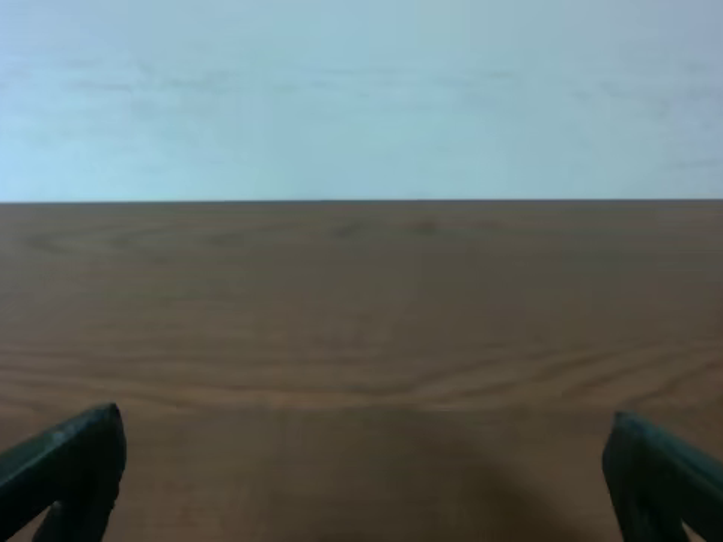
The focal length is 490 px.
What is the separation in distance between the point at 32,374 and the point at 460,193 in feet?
1.57

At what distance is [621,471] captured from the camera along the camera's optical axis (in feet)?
0.29

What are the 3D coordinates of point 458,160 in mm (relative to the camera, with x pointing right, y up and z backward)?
(118, 135, -593)

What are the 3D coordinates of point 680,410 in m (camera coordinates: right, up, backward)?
(0.211, -0.092, -0.319)

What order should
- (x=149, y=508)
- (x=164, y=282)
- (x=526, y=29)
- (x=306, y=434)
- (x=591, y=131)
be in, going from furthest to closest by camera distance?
(x=591, y=131)
(x=526, y=29)
(x=164, y=282)
(x=306, y=434)
(x=149, y=508)

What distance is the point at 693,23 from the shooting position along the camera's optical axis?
517mm

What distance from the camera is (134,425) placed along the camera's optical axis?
312 mm

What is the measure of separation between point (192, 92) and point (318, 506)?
470mm

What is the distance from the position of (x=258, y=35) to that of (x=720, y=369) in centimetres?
52.4

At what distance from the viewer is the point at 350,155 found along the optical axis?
591mm

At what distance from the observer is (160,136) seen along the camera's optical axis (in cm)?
57.7

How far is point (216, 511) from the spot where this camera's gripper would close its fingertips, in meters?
0.21

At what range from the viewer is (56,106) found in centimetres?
55.9

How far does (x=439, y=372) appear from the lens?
13.82 inches

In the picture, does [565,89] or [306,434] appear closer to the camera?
[306,434]

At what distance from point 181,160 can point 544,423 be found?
49.5 centimetres

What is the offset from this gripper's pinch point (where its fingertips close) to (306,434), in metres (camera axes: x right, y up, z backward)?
(-0.035, -0.068, -0.210)

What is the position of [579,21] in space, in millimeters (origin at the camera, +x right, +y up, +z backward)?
(233, 267, -517)

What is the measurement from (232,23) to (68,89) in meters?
0.21

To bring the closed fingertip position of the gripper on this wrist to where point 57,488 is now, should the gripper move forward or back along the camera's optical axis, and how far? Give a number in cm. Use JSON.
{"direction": "back", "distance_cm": 1.9}

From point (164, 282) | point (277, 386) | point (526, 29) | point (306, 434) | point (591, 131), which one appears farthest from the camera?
point (591, 131)

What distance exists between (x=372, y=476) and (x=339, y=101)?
1.377ft

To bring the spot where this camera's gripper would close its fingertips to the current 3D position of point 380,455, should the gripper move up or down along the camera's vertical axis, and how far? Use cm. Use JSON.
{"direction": "down", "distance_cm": 7.6}

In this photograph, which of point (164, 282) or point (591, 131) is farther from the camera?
point (591, 131)

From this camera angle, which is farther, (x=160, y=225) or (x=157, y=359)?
(x=160, y=225)

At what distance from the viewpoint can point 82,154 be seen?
0.59 metres

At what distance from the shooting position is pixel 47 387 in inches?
13.37
